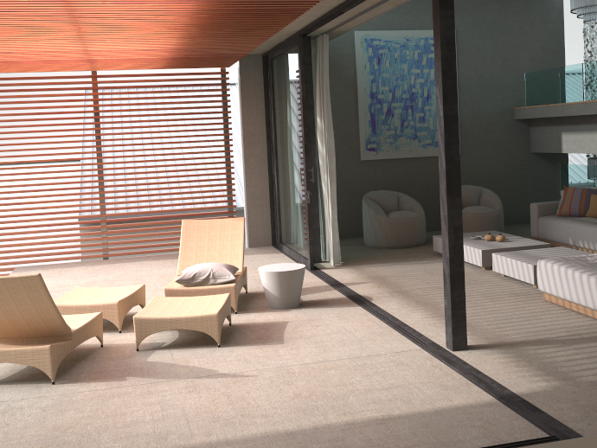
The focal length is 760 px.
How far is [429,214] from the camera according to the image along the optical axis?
1250 cm

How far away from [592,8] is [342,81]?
14.3 ft

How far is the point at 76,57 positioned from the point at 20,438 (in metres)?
5.81

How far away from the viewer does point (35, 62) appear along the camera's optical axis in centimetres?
972

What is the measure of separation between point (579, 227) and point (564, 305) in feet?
9.63

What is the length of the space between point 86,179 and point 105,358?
31.8 feet

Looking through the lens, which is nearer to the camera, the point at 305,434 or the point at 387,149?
the point at 305,434

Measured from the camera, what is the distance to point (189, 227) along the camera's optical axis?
845 centimetres

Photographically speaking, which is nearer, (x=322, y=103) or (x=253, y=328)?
(x=253, y=328)

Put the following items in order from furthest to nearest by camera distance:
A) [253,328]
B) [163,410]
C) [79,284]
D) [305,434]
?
[79,284] > [253,328] > [163,410] > [305,434]

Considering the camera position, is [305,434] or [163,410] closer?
[305,434]

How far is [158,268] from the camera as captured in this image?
410 inches

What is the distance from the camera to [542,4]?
1258 centimetres

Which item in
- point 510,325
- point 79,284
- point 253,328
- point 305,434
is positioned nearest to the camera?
point 305,434

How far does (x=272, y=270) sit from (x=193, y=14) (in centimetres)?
256

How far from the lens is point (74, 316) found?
21.4 ft

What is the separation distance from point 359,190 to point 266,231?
5.32 feet

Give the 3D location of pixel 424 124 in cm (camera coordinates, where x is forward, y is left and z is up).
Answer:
(1230, -205, 162)

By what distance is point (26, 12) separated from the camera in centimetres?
611

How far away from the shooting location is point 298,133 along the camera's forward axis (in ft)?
31.8

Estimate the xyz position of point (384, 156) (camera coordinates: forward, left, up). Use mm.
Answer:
(12201, -1384, 1092)

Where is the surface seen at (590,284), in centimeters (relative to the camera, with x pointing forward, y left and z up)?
(638, -245, -50)

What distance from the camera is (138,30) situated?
24.0 ft
